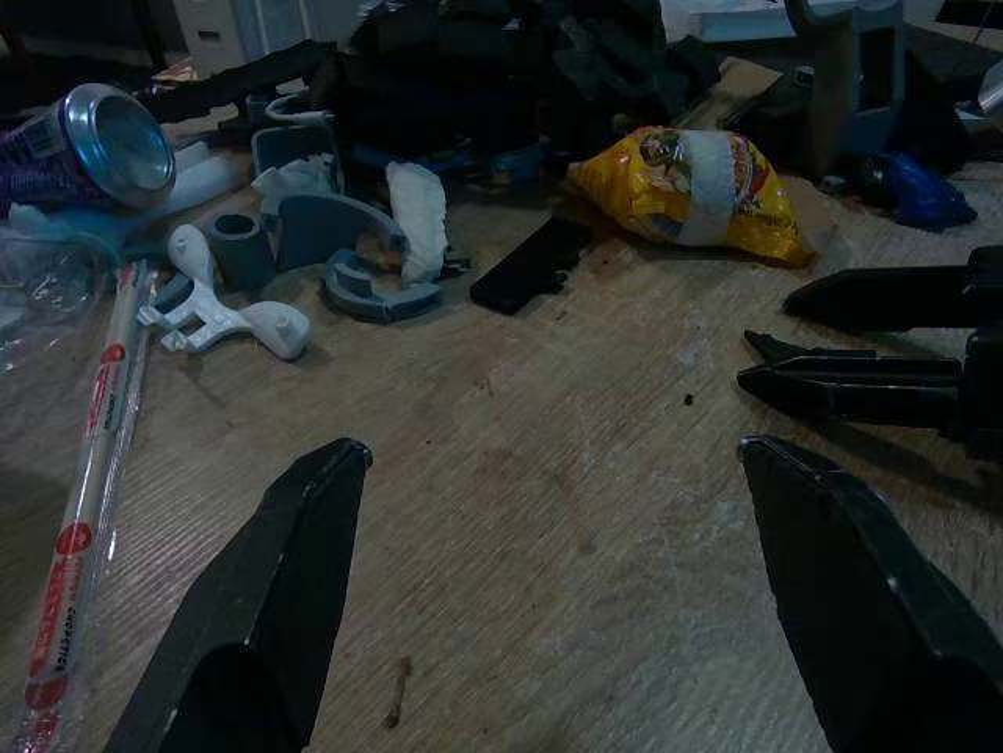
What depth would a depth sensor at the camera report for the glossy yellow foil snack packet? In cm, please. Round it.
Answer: 31 cm from the camera.
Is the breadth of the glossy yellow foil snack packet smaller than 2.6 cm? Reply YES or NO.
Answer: NO
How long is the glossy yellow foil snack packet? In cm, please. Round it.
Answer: Maybe 12 cm.
